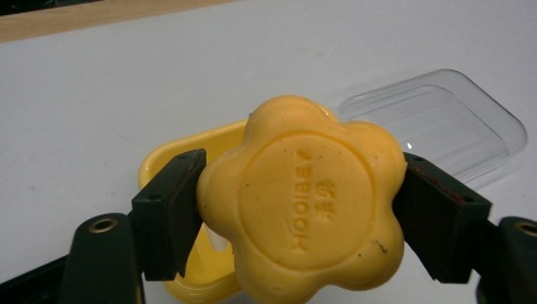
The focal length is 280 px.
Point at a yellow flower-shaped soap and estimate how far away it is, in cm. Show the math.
Pixel: (296, 191)
Edge pixels: (198, 199), (391, 199)
Span in the image = 391 - 198 = 193 px
Actual span: about 5.2 cm
Depth = focal length * actual span / span in the image = 280 * 5.2 / 193 = 7.5 cm
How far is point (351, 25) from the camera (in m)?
0.309
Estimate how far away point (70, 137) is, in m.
0.206
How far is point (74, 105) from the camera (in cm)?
22.3
